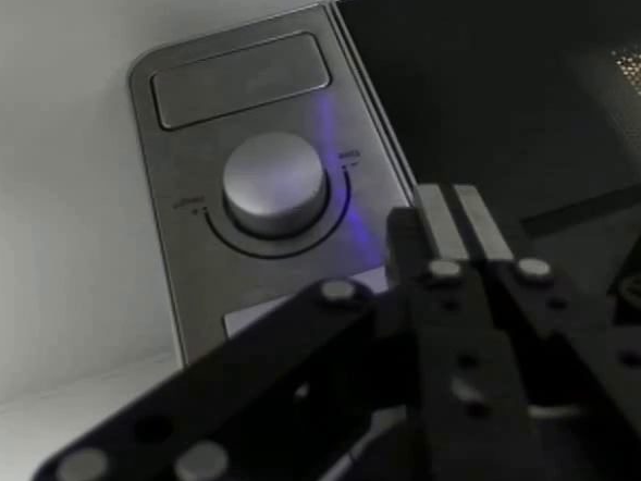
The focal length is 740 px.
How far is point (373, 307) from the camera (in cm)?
11.7
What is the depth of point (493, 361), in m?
0.095
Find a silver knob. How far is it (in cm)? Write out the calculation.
Pixel: (274, 182)
Opposite edges: (274, 132), (274, 239)
Apparent size = 239 - 132 = 107 px
True size: about 3.2 cm
Depth = focal length * true size / apparent size = 740 * 3.2 / 107 = 22.1 cm
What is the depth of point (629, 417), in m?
0.086
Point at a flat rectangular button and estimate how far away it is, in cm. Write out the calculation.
Pixel: (242, 82)
Opposite edges: (155, 103), (322, 56)
Apparent size = sqrt((322 - 155)^2 + (103 - 56)^2) = 173 px
True size: about 5.9 cm
Depth = focal length * true size / apparent size = 740 * 5.9 / 173 = 25.2 cm
